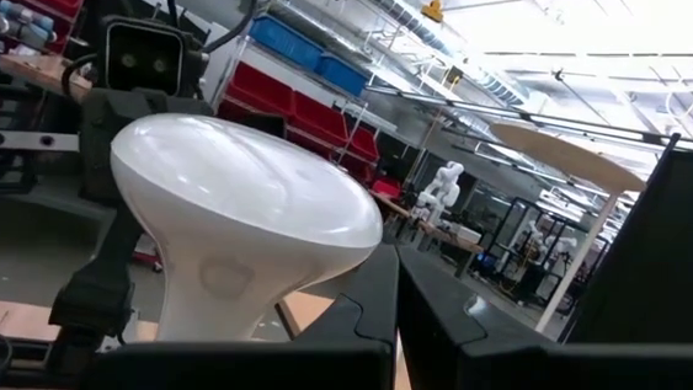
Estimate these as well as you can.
- the spot at pixel [181, 270] range from camera: 0.12m
- lens-to-spot at pixel [324, 68] distance: 3.33m
- more distant: the spot at pixel [389, 297] or the spot at pixel [256, 103]: The spot at pixel [256, 103]
- measured depth of the spot at pixel [224, 71]: 3.23m
